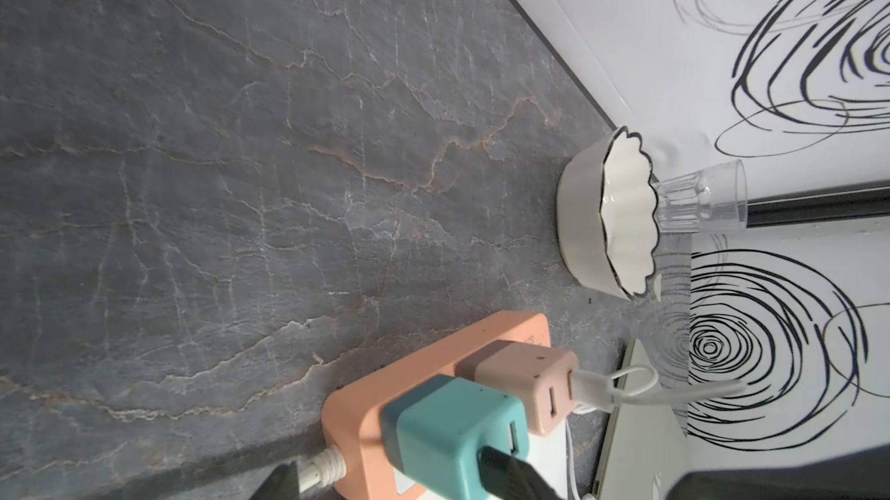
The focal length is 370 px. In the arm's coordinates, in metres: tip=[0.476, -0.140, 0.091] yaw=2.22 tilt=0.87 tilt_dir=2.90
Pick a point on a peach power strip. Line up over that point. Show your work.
Peach power strip: at (355, 405)
Spot straight below the gripper: (271, 404)
Error right in the image ≈ 0.028 m
Error up in the image ≈ -0.001 m
Image right, in the arm's axes = (cos(yaw), sin(yaw)) = (cos(2.22), sin(2.22)) = (-0.605, 0.797)
Image up, in the arm's axes = (-sin(yaw), cos(yaw)) = (-0.797, -0.605)
Move = error right × image right + error up × image up = 0.028 × (-0.605, 0.797) + (-0.001) × (-0.797, -0.605) = (-0.016, 0.023) m
New position = tip + move = (0.476, -0.140) + (-0.016, 0.023) = (0.460, -0.117) m
Length of the move = √((-0.016)² + 0.023²) = 0.028 m
Already lined up (within 0.02 m)? 0.028 ≥ 0.02, so no
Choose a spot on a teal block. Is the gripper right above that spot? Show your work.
Teal block: at (467, 416)
Spot straight below the gripper: (271, 404)
Error right in the image ≈ 0.045 m
Error up in the image ≈ 0.003 m
Image right, in the arm's axes = (cos(yaw), sin(yaw)) = (cos(2.22), sin(2.22)) = (-0.605, 0.797)
Image up, in the arm's axes = (-sin(yaw), cos(yaw)) = (-0.797, -0.605)
Move = error right × image right + error up × image up = 0.045 × (-0.605, 0.797) + 0.003 × (-0.797, -0.605) = (-0.030, 0.034) m
New position = tip + move = (0.476, -0.140) + (-0.030, 0.034) = (0.446, -0.106) m
Length of the move = √((-0.030)² + 0.034²) = 0.045 m
Lined up (within 0.02 m)? 0.045 ≥ 0.02, so no
